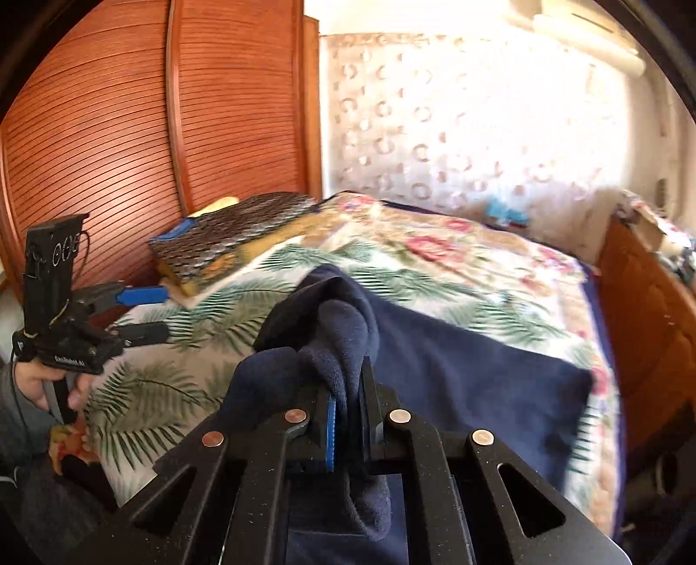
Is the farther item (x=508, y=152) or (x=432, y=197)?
(x=432, y=197)

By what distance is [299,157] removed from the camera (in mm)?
1263

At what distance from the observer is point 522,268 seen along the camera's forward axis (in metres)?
0.944

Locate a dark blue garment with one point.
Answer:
(470, 370)

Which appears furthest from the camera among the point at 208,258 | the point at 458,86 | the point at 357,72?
the point at 357,72

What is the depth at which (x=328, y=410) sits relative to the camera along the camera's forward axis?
3.22 inches

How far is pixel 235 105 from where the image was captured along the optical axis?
80.9cm

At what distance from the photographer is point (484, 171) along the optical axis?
1549 mm

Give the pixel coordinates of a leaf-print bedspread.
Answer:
(144, 391)

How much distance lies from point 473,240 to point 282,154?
0.999 meters

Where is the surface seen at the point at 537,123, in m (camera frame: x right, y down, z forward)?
(1.203, -1.097, 1.141)

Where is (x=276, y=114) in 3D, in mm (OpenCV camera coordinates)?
(-348, -832, 1007)

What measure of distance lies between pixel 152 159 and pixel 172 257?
61.0 centimetres

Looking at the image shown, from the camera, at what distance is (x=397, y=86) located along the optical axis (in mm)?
1480

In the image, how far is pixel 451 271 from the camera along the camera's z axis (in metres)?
0.928

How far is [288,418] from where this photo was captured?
0.246 ft

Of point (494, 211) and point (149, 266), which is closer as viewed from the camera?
point (149, 266)

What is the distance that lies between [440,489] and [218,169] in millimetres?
1133

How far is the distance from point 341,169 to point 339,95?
65.7cm
